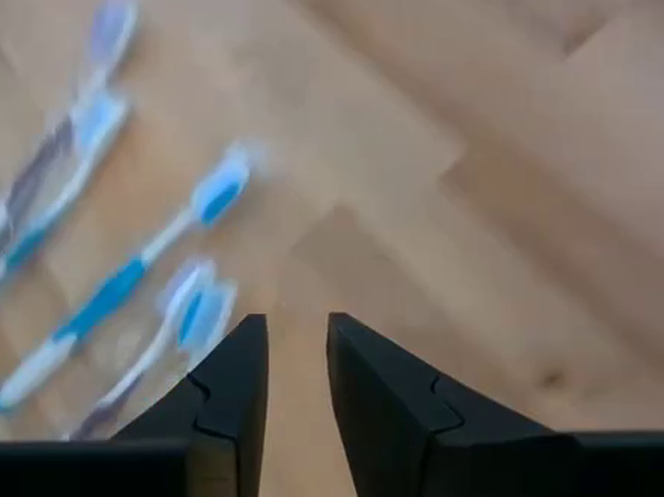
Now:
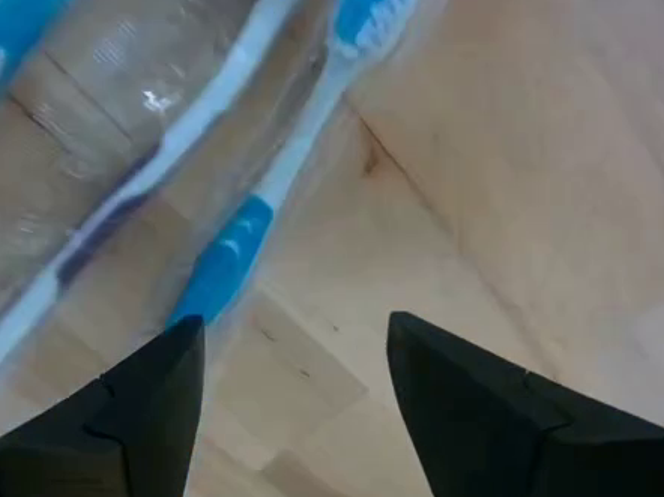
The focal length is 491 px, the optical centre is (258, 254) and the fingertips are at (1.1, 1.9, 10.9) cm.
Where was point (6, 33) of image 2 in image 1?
[79, 330]
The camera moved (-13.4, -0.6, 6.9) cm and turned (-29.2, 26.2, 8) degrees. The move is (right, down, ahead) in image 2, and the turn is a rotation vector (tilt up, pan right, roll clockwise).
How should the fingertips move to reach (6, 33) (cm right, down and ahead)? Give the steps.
Match in image 1: (79, 330)
Lens distortion: small
Corrected for the turn = (79, 330) rotated by (29.2, -26.2, -8) degrees = (-278, 104)
Disparity in x = -278 - 6 = -284 px
Pixels from centre = -278 - 258 = -536 px
Depth = (focal length * move right - pixels from centre * move ahead) / disparity = (491 * (-13.4) - (-536) * 6.9) / (-284) = (-6579.4 - (-3698.4)) / (-284) = -2881 / (-284) = 10.1 cm
Right of the camera = (x - centre x) * depth / focal length = (6 - 258) * 10.1 / 491 = -5.2 cm
Down from the camera = (y - centre y) * depth / focal length = (33 - 254) * 10.1 / 491 = -4.5 cm
Offset = (right, down, depth) - fingertips = (-5.2, -4.5, 10.1) - (1.1, 1.9, 10.9) = (-6.3, -6.4, -0.8) cm
Between the fingers? no
